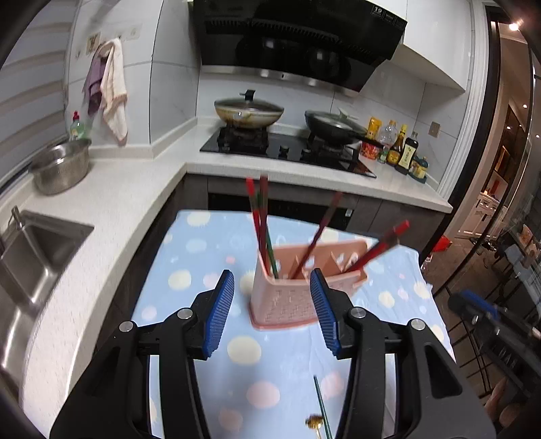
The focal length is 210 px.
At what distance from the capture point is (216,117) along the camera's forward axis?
110.0cm

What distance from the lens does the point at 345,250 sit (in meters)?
0.33

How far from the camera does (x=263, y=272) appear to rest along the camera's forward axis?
0.24m

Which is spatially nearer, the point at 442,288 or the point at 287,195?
the point at 287,195

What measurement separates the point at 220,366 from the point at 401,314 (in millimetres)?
392

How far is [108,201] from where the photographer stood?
1.370 ft

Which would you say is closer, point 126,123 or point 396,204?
point 126,123

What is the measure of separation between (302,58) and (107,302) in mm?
1189

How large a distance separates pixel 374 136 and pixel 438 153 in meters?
0.45

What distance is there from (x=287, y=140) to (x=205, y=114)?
0.52 m

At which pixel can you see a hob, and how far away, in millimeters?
[284,149], 811 millimeters

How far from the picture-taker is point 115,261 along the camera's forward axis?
29.3 centimetres

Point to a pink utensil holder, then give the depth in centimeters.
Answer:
[298,287], 25.0 centimeters

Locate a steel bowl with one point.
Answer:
[61,165]

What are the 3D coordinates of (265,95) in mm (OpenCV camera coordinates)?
(-33, -704, 1039)

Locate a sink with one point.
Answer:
(30,257)

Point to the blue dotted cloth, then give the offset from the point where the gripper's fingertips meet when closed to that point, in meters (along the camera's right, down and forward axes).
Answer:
(203, 257), offset (-0.142, 0.045, 0.286)

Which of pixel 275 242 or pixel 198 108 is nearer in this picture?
pixel 275 242

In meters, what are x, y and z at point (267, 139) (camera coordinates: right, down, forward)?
(-0.016, -0.374, 0.931)

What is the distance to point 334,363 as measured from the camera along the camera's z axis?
27.9cm

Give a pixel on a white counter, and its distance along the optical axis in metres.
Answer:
(111, 203), 0.416 metres

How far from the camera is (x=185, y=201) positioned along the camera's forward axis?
760mm

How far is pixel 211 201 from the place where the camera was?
78.0 cm
